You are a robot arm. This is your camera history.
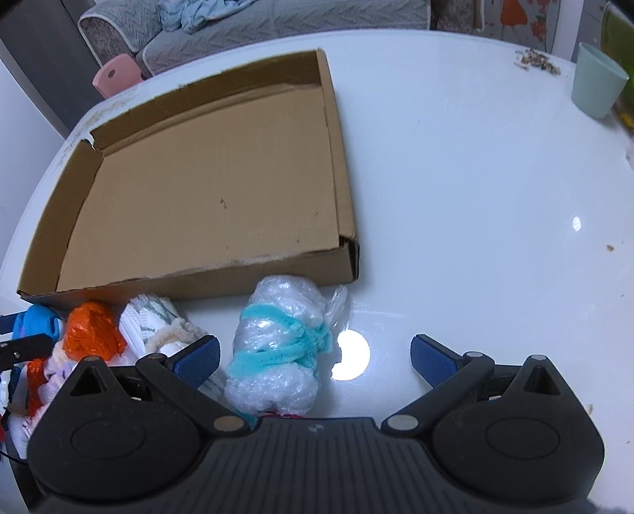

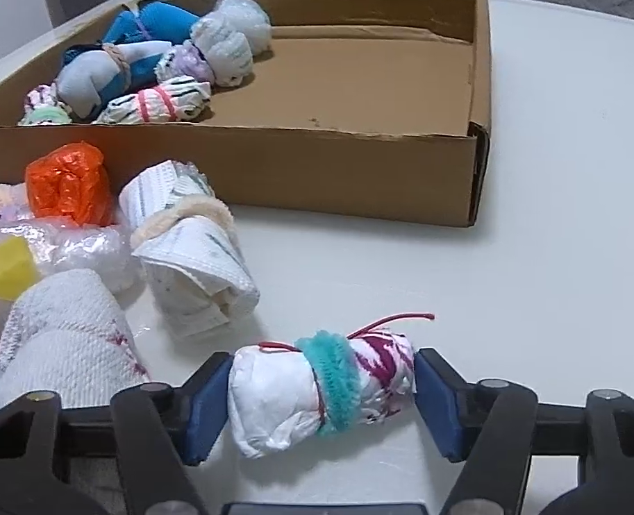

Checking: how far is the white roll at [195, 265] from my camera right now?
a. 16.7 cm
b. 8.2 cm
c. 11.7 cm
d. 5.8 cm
a.
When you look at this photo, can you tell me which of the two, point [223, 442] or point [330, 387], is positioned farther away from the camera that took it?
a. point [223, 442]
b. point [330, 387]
a.
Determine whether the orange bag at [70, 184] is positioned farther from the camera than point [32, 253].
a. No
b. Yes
b.
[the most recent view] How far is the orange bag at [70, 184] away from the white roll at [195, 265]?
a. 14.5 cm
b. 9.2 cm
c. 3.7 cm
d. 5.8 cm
b.
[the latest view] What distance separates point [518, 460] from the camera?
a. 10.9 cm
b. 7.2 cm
b.
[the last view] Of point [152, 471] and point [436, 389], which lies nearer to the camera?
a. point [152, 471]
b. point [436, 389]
a.
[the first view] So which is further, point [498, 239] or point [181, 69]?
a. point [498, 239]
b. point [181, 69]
b.
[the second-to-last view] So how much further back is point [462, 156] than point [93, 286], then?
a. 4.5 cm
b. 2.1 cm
a.
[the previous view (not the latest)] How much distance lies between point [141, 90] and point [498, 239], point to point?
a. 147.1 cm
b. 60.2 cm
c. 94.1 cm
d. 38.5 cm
b.
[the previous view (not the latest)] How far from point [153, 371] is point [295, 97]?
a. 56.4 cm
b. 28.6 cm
b.
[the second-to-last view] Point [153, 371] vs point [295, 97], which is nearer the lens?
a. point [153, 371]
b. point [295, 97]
a.
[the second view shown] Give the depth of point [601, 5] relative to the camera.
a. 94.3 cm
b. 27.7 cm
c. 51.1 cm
a.
